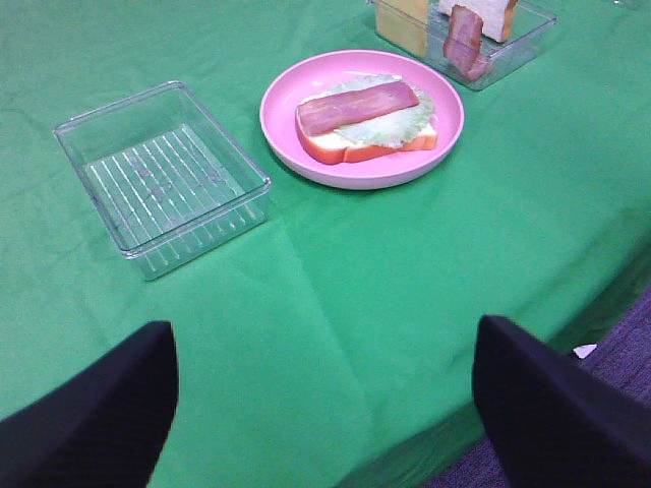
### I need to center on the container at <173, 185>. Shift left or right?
left

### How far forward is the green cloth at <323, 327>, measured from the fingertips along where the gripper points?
9.4 in

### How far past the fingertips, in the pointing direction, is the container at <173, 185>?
14.9 in

